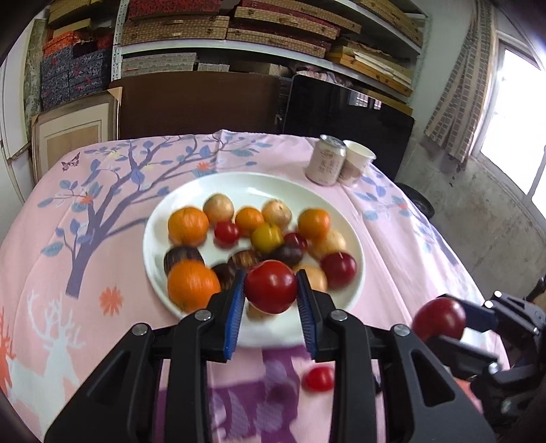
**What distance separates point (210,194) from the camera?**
It's 289 millimetres away.

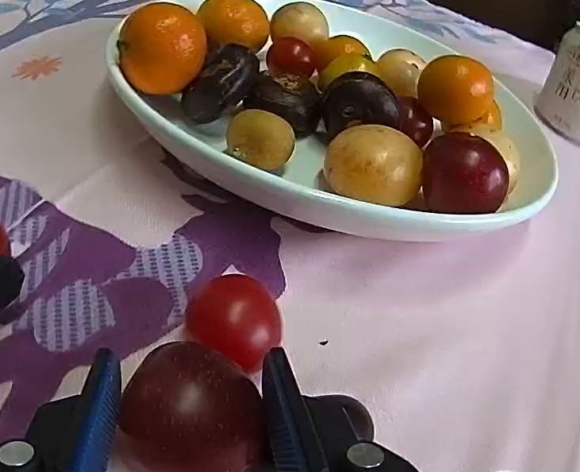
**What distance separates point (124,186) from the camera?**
It's 200 millimetres away.

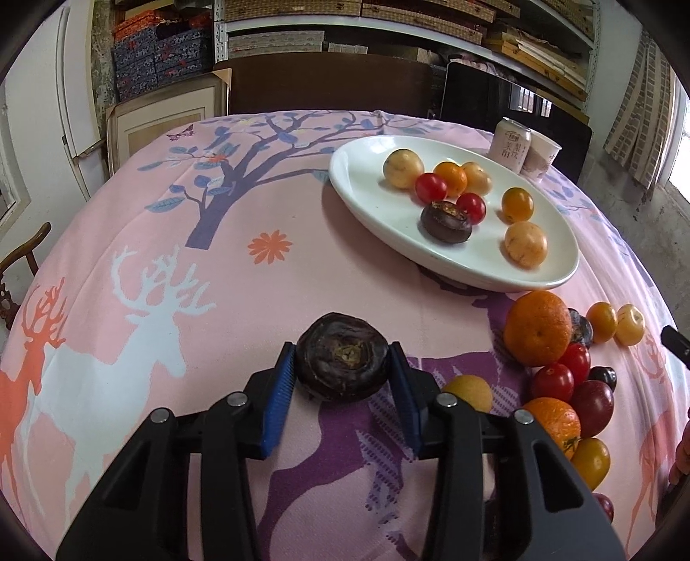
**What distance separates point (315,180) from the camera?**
It's 249 millimetres away.

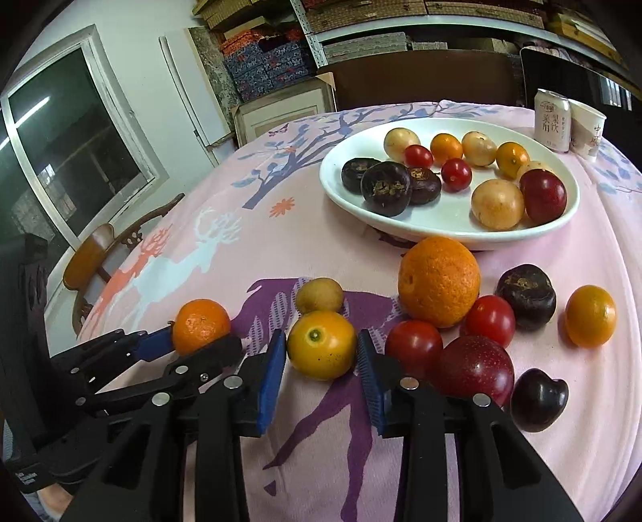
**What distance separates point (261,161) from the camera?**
It's 403 millimetres away.

